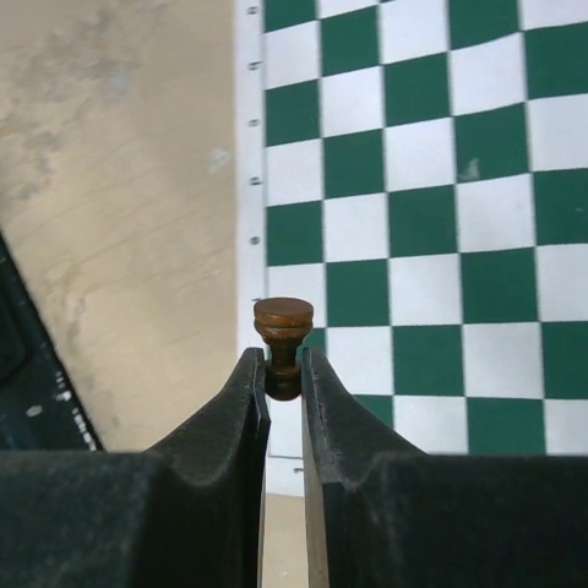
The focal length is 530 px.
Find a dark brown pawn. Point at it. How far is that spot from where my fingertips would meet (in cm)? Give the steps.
Where the fingertips would meet: pixel (284, 357), depth ≈ 15.0 cm
Dark brown pawn: pixel (282, 312), depth ≈ 13.8 cm
Forward = object depth - fingertip depth = 13.8 - 15.0 = -1.2 cm
Right of the fingertips ≈ 0.0 cm
Down from the fingertips ≈ -1.2 cm
Total distance = sqrt(forward^2 + right^2 + down^2) = sqrt((-1.2)^2 + 0.0^2 + (-1.2)^2) = 1.7 cm
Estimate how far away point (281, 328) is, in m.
0.137
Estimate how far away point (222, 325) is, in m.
0.331
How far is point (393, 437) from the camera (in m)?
0.083
